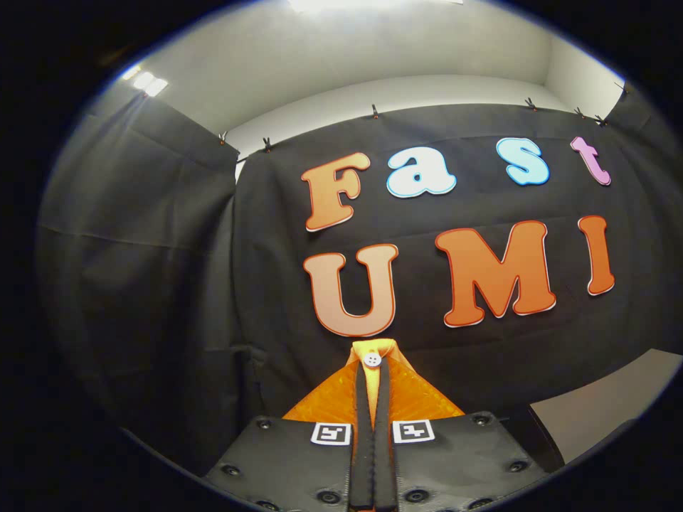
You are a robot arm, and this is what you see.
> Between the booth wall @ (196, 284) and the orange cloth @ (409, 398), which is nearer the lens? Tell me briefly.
Going with the orange cloth.
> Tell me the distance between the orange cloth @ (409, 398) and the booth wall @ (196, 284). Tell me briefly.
Estimated: 17.6 in.
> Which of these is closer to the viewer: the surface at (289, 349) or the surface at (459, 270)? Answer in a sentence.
I'd say the surface at (459, 270).
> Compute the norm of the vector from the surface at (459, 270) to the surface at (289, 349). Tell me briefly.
Roughly 14.6 in.
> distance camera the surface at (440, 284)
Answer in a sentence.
The depth is 14.0 in.
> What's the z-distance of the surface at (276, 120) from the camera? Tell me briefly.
Depth: 49.8 in.
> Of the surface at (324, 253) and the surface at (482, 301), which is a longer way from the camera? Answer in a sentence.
The farther one is the surface at (324, 253).
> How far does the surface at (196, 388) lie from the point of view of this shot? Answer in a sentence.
The camera is 12.6 in from the surface at (196, 388).
